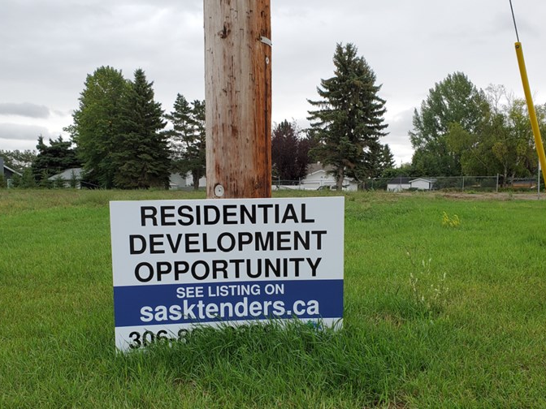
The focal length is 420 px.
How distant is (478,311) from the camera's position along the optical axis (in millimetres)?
3674

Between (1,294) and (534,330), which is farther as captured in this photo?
(1,294)

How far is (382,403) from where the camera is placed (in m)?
2.29

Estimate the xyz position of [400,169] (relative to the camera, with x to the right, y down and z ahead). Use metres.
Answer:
(20.12, -5.64, 69.13)

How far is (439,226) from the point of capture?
380 inches

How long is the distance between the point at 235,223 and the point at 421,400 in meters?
1.49

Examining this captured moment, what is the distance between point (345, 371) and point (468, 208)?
12.7 metres

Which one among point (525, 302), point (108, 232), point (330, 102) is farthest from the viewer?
point (330, 102)

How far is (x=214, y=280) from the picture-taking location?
2843 mm

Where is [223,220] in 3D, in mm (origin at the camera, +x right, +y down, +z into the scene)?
(-338, 108, 2854)

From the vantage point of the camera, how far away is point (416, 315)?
3.53 metres

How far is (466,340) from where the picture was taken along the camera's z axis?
10.1 feet

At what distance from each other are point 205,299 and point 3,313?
219 cm

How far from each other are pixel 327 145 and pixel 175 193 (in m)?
15.8

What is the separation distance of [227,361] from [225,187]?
114 centimetres

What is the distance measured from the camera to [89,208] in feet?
49.9

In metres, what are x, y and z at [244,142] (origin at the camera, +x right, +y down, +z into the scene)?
(-0.20, -0.43, 2.92)

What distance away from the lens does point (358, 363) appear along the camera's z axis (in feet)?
8.40

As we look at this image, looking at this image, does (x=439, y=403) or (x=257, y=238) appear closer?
(x=439, y=403)

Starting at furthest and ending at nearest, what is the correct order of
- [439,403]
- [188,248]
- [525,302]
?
[525,302], [188,248], [439,403]

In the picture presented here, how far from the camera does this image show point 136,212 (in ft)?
9.07

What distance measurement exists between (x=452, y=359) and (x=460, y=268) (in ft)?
9.81
